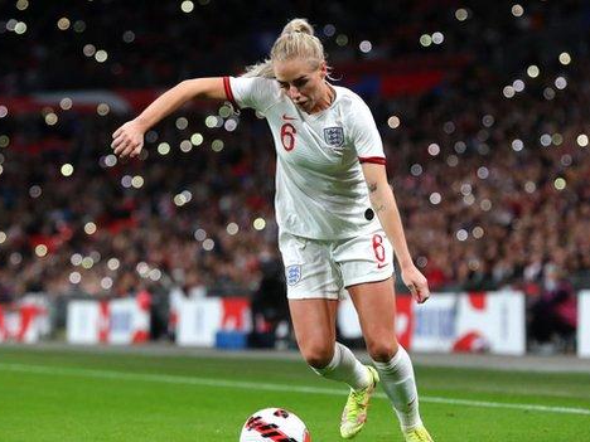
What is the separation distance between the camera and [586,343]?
40159mm

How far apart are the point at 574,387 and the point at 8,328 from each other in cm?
3919

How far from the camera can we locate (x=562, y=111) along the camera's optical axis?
189 ft

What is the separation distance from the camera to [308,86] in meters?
15.1

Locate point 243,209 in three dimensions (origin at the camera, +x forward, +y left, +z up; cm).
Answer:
(7001, 123, 27)

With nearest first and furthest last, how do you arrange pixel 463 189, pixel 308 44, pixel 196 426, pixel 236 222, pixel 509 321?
pixel 308 44
pixel 196 426
pixel 509 321
pixel 463 189
pixel 236 222

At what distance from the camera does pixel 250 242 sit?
6151cm

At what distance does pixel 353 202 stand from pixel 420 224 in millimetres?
36914

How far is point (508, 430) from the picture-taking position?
19.8m

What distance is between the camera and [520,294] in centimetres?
4260

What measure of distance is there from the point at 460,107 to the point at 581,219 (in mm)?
21704

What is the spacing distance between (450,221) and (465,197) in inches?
98.9

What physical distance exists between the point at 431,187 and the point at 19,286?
1555cm

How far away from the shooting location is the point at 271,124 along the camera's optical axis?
52.8 feet

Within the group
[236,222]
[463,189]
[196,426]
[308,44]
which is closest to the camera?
[308,44]

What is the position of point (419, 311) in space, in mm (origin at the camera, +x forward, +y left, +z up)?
(45862, -1963, -1435)

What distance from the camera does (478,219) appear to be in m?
51.8

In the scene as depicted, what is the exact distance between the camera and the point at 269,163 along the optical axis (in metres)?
75.6

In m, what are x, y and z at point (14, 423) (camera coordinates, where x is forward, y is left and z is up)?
(21.44, 2.07, -1.50)

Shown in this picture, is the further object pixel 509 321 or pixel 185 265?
pixel 185 265

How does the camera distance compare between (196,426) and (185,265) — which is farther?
(185,265)

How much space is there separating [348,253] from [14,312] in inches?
2005

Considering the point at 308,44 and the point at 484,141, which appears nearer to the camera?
the point at 308,44
